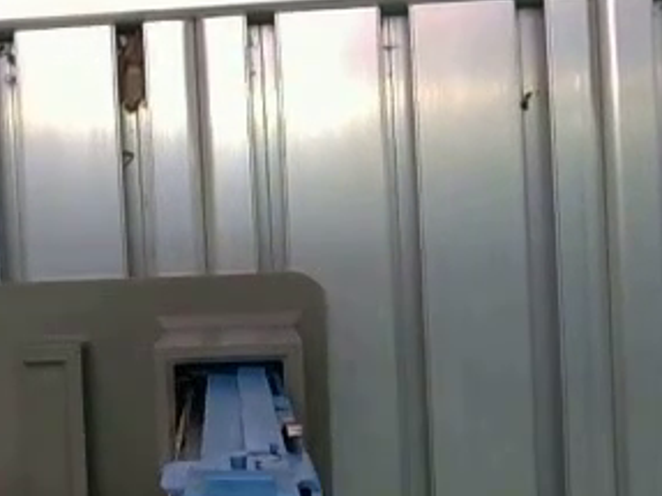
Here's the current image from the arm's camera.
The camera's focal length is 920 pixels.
Tell which is farther away: the point at (247,284) or the point at (245,474). Format: JSON
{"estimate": "point at (247,284)"}
If I'm looking through this camera, how far away is the point at (236,42) (cm)? Round it. Format: JSON
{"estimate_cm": 27}
Depth estimate for the point at (158,61), please. I need it in cm. Round it. Format: JSON
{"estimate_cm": 27}
How far from the point at (158,61) is the point at (245,474) (cm)? Round it. Format: JSON
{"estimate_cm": 16}
So how far is the point at (446,162) from the point at (370,453) (cm)? Round it. Format: JSON
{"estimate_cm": 9}
In this picture, how far from the camera is the point at (446,162) (cm)? Round it. Format: JSON
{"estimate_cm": 28}
